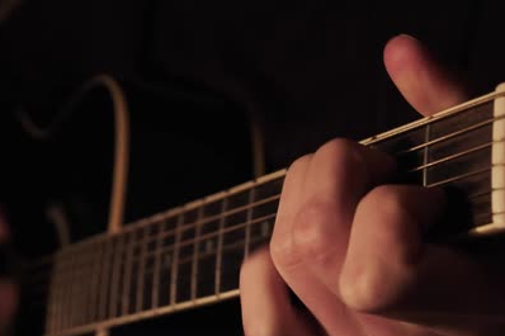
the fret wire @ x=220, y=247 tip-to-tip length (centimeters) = 4.7
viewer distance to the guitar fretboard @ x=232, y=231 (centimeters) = 53.0
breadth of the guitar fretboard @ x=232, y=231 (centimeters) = 4.9
